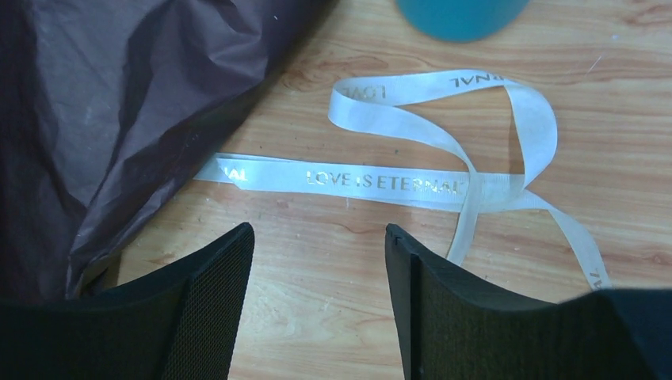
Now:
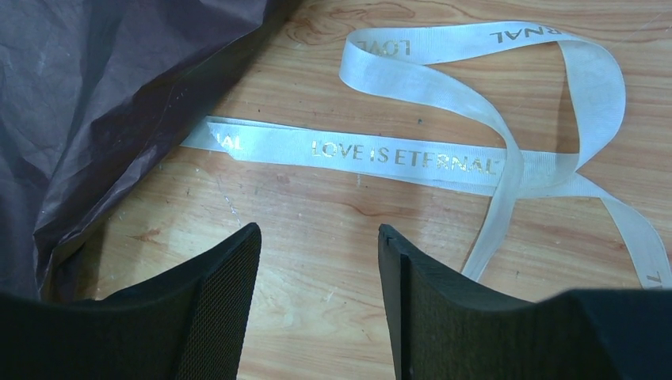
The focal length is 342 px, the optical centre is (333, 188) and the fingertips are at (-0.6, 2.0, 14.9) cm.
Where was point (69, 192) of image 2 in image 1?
[101, 218]
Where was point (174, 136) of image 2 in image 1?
[189, 171]
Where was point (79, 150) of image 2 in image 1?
[113, 183]
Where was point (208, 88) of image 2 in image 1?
[218, 130]
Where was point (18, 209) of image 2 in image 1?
[61, 235]
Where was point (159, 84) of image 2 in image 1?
[180, 128]
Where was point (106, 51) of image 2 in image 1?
[139, 103]
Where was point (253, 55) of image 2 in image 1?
[255, 101]
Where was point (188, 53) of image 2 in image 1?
[203, 103]
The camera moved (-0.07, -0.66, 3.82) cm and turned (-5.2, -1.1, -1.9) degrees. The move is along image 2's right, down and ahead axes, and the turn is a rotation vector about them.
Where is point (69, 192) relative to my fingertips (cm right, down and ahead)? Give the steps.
In image 1: (101, 218)
Lens distortion: small
With the camera's turn undone = (101, 218) rotated by (5.2, 1.1, 1.9) degrees = (111, 179)
Parallax in x = 111 - 69 = 42 px
Pixels from centre = 111 - 333 = -222 px
Depth = (focal length * move right - pixels from centre * move ahead) / parallax = (342 * (-0.07) - (-222) * 3.82) / 42 = (-23.94 - (-848.04)) / 42 = 824.1 / 42 = 19.6 cm
Right of the camera ≈ -15.3 cm
Down from the camera ≈ 0.2 cm
Offset = (right, down, depth) - fingertips = (-15.3, 0.2, 19.6) - (-0.6, 2.0, 14.9) = (-14.7, -1.8, 4.7) cm
Would closing now pinch that exact spot? no
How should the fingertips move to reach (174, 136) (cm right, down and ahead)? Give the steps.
In image 1: (189, 171)
Lens distortion: small
With the camera's turn undone = (189, 171) rotated by (5.2, 1.1, 1.9) degrees = (197, 135)
Parallax in x = 197 - 174 = 23 px
Pixels from centre = 197 - 333 = -136 px
Depth = (focal length * move right - pixels from centre * move ahead) / parallax = (342 * (-0.07) - (-136) * 3.82) / 23 = (-23.94 - (-519.52)) / 23 = 495.58 / 23 = 21.5 cm
Right of the camera = (x - centre x) * depth / focal length = (174 - 333) * 21.5 / 342 = -10.0 cm
Down from the camera = (y - centre y) * depth / focal length = (136 - 188) * 21.5 / 342 = -3.3 cm
Offset = (right, down, depth) - fingertips = (-10.0, -3.3, 21.5) - (-0.6, 2.0, 14.9) = (-9.4, -5.3, 6.6) cm
Would closing now pinch that exact spot? no
